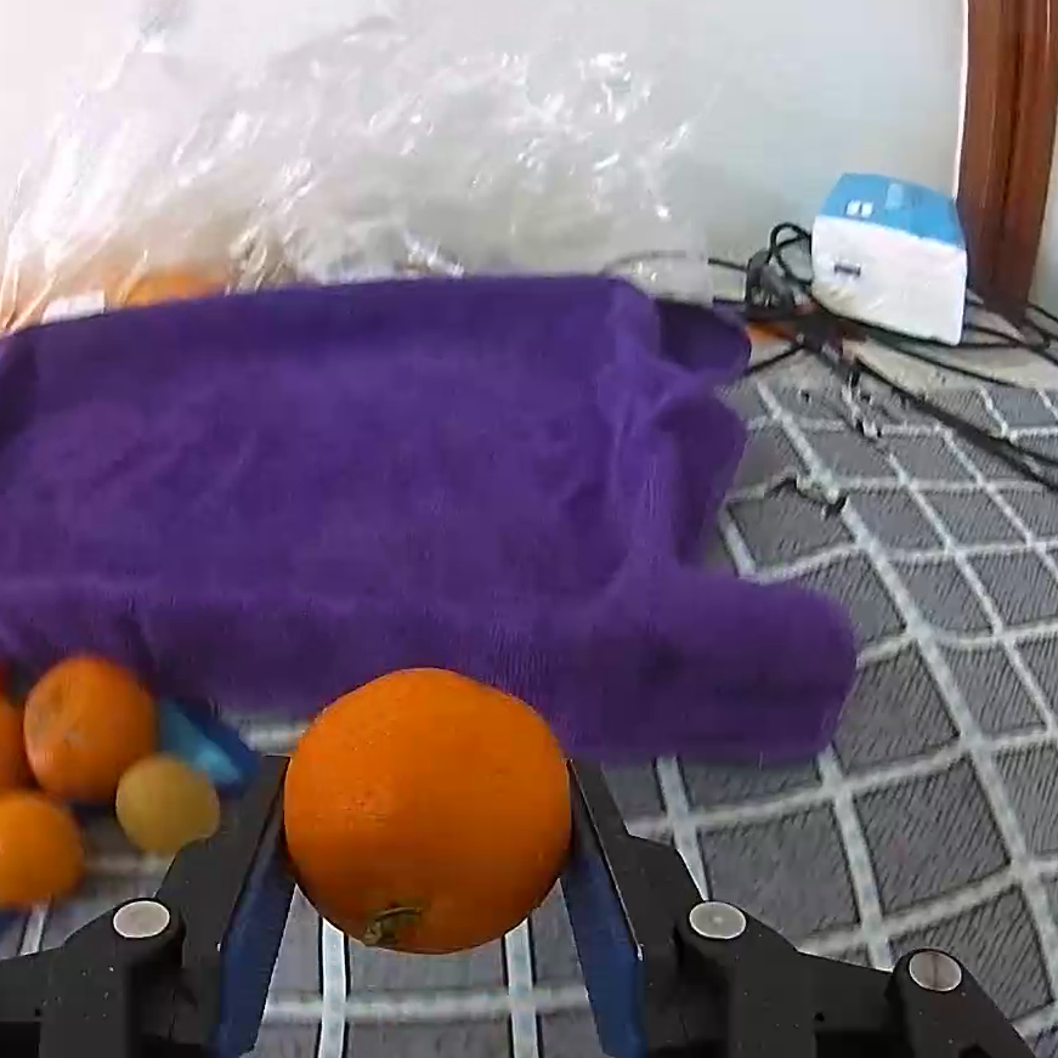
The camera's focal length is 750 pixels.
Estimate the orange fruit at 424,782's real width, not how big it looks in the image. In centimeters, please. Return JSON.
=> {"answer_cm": 3.8}
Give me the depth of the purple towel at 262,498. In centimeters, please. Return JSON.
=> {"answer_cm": 27.4}
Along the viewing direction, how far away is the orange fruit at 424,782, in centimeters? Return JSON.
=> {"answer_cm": 9.1}
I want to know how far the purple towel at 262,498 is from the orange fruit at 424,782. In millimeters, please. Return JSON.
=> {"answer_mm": 202}
